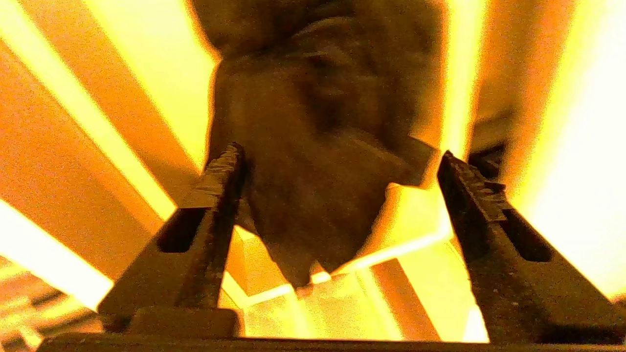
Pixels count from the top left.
(1) Give the depth of the spot at (36, 228) relative to the camera. I need it in centimeters.
Solution: ~12.7 cm.
(2) is the spot at (8, 229) closer than 23 cm to the camera
Write 1 for yes and 0 for no.
Solution: 1
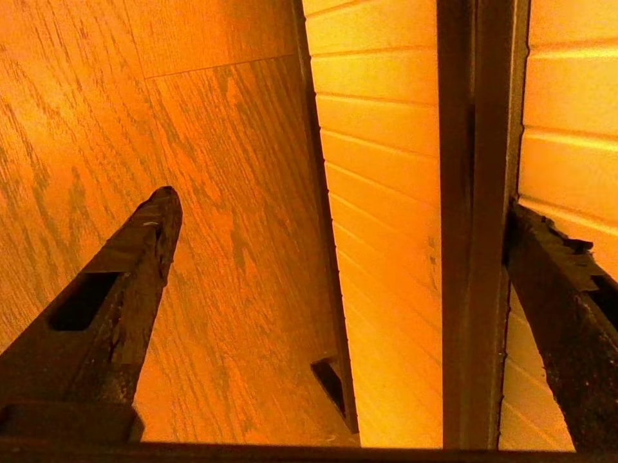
(3) Give the depth of the spot at (608, 393) relative to the camera. I need it in centimeters.
Solution: ~7.2 cm.
(4) is the spot at (526, 73) closer than 20 cm to the camera
Write 1 for yes and 0 for no.
Solution: 1
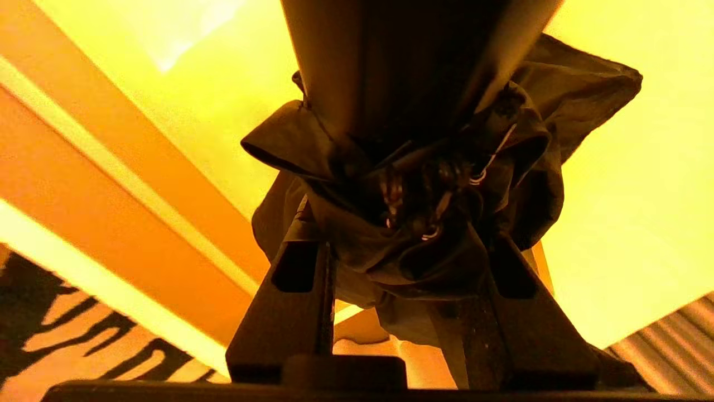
(5) Give the depth of the spot at (60, 119) relative to the camera. I need it in centimeters.
Solution: ~21.5 cm.
(6) is the spot at (74, 127) closer than 40 cm to the camera
Write 1 for yes and 0 for no.
Solution: 1
